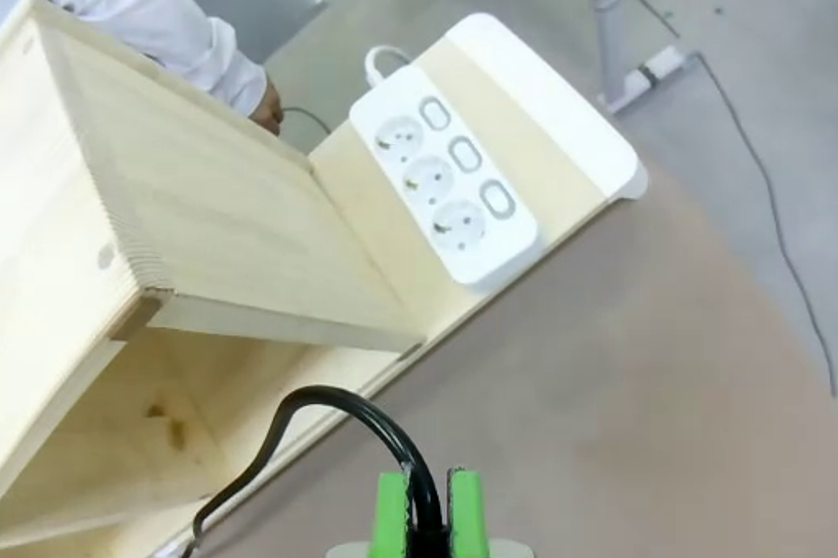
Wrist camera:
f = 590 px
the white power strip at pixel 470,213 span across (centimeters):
6.8
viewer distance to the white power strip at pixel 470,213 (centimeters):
39.6
